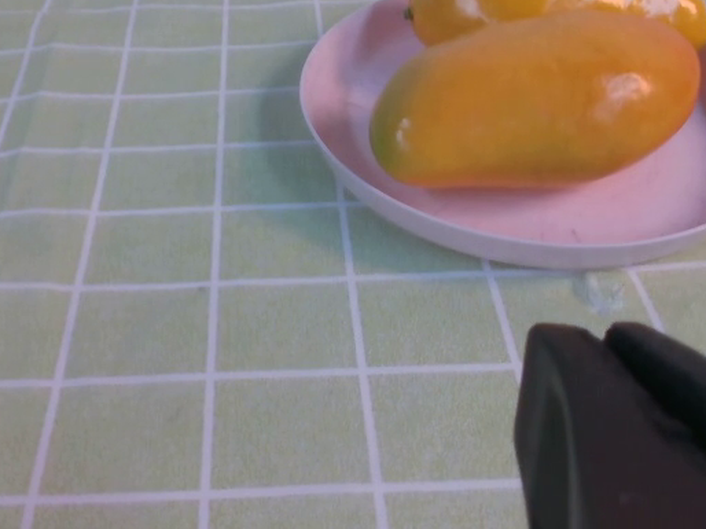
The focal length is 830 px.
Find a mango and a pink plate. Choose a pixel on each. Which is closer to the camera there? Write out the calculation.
Mango: at (558, 99), depth: about 27.4 cm
Pink plate: at (635, 216), depth: about 30.1 cm
Comparison: 27.4 < 30.1
Answer: mango
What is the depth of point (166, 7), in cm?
43.6
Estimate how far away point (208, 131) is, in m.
0.354
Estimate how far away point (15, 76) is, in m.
0.394
